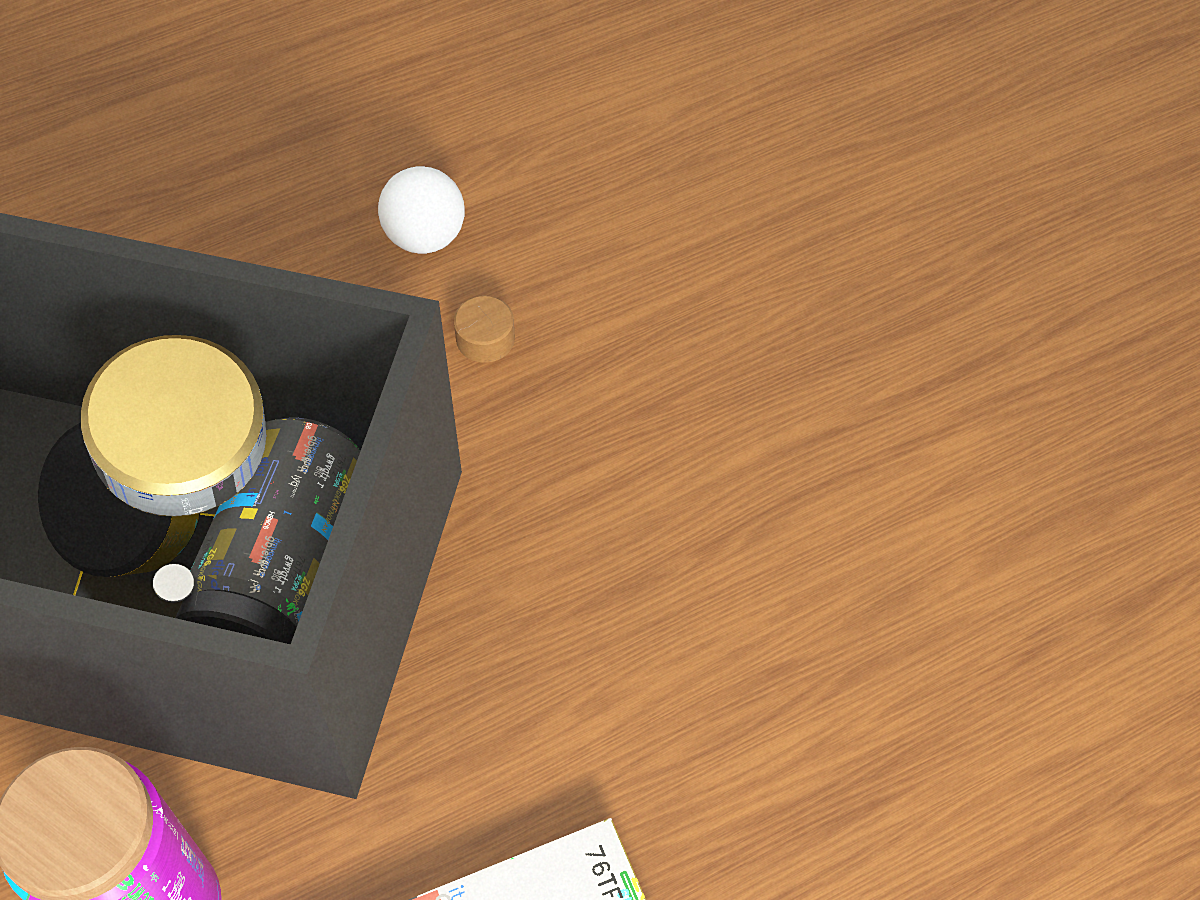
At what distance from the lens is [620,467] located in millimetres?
922

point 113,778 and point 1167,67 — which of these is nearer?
point 113,778

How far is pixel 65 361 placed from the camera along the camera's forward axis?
89.3cm

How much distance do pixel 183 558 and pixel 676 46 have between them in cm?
48.9

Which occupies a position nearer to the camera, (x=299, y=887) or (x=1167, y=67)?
(x=299, y=887)

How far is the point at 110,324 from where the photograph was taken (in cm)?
84.5

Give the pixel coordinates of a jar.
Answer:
(96, 834)

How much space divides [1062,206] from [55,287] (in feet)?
2.029

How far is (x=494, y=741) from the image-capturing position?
838 millimetres

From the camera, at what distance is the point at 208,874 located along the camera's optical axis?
76.5 cm

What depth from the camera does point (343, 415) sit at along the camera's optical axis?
87.1 centimetres

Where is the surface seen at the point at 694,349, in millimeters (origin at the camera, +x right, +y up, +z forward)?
(57, 61, 964)

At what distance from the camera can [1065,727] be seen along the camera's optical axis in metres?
0.845

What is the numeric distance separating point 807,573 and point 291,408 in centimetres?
30.2

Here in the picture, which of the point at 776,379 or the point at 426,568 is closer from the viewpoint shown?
the point at 426,568

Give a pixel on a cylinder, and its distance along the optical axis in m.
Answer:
[484,329], 0.944 m

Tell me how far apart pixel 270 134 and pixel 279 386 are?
0.259 m

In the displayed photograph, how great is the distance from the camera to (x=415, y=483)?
80.5 centimetres

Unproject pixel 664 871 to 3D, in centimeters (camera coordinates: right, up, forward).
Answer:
(3.3, -21.4, 80.4)
